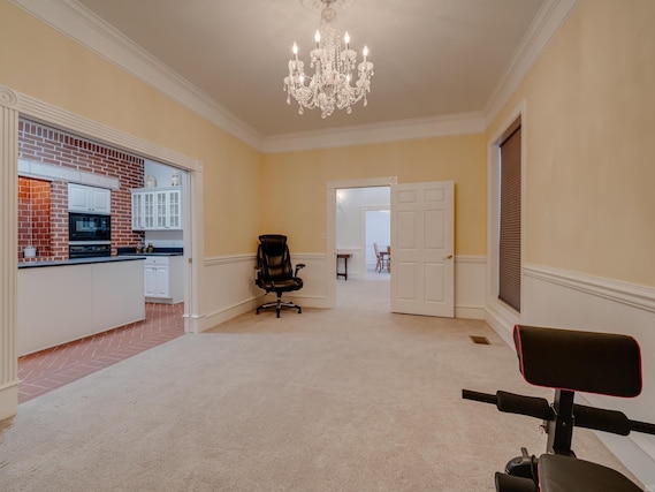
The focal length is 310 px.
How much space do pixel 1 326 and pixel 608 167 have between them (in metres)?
3.65

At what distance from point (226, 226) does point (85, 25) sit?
7.93 ft

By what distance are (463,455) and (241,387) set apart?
1518mm

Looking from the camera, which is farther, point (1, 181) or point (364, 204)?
point (364, 204)

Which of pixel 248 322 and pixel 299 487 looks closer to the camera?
pixel 299 487

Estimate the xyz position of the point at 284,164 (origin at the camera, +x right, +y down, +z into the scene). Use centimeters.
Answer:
(-73, -138, 513)

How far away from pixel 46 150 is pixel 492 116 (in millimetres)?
6420

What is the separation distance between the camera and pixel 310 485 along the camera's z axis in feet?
4.60

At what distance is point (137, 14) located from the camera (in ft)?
7.47

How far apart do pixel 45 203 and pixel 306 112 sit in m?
4.31

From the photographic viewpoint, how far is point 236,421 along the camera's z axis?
1.88 metres

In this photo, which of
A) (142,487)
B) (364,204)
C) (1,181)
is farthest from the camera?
(364,204)

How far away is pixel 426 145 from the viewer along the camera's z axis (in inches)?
180

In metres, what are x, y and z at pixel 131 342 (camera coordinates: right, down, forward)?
(-2.15, 1.06, 3.24)

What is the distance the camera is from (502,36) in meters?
2.70

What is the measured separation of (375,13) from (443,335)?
325 cm

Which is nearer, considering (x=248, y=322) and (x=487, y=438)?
(x=487, y=438)

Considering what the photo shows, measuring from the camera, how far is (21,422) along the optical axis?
1.78m

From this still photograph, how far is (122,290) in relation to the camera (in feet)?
12.4

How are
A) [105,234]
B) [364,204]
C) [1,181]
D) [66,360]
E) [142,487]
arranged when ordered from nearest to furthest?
[142,487] → [1,181] → [66,360] → [105,234] → [364,204]

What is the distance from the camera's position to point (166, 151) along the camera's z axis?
10.2 ft

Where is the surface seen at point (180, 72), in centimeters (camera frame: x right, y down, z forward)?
(-154, -180, 310)

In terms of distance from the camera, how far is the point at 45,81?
6.67 ft
